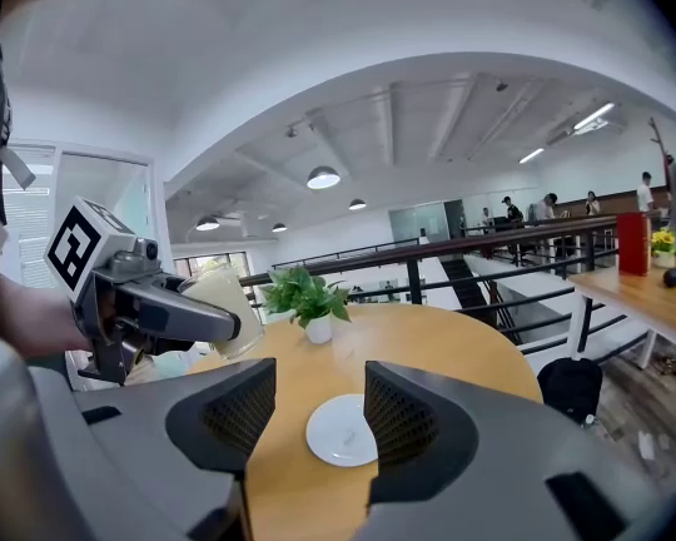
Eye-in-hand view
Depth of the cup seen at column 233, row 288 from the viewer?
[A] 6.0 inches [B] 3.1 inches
[A] 6.0 inches
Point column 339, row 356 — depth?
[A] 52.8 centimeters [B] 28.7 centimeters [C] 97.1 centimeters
[A] 52.8 centimeters
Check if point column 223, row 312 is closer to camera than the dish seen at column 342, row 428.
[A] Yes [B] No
[A] Yes
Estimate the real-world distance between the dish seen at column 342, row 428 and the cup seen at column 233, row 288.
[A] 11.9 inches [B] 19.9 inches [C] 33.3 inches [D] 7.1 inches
[A] 11.9 inches
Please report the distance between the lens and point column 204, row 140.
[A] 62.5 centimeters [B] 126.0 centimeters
[B] 126.0 centimeters
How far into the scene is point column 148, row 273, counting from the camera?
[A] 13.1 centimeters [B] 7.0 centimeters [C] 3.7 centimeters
[A] 13.1 centimeters
